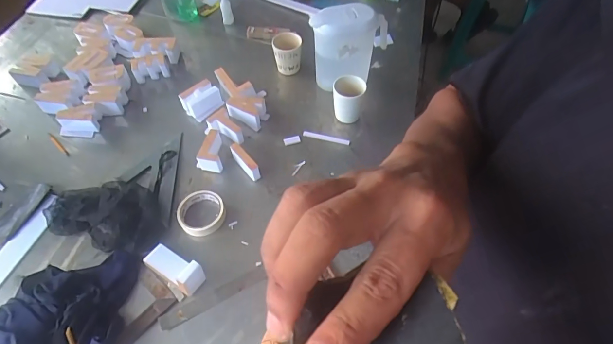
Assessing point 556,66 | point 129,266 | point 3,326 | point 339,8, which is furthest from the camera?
point 339,8

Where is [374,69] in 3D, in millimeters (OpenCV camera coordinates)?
(182, -275, 1001)

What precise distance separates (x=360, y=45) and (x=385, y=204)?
74.8cm

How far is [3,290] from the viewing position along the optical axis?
69.5cm

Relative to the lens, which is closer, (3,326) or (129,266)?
(3,326)

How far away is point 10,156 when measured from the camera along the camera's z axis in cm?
90.7

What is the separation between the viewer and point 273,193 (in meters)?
0.78

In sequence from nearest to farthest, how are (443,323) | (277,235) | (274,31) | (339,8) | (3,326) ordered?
(443,323), (277,235), (3,326), (339,8), (274,31)

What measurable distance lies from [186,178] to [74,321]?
1.125 feet

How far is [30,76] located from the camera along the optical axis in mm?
1028

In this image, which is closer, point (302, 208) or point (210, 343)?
point (302, 208)

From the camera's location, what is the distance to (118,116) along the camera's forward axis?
0.96 metres

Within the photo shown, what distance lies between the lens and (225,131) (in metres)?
0.86

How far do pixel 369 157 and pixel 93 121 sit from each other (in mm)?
665

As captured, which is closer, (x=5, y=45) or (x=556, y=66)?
(x=556, y=66)

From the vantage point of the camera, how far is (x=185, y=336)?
24.53 inches

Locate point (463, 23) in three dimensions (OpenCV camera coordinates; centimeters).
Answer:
(72.3, -68.3, 171.8)

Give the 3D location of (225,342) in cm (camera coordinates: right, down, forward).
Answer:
(-13.3, 28.0, 61.5)

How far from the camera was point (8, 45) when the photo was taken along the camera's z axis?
1190 millimetres

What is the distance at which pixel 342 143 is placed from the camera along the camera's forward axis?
86.1 centimetres

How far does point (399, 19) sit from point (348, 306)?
1.12 metres

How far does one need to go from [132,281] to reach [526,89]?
679 mm

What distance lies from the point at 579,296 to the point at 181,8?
4.219 feet
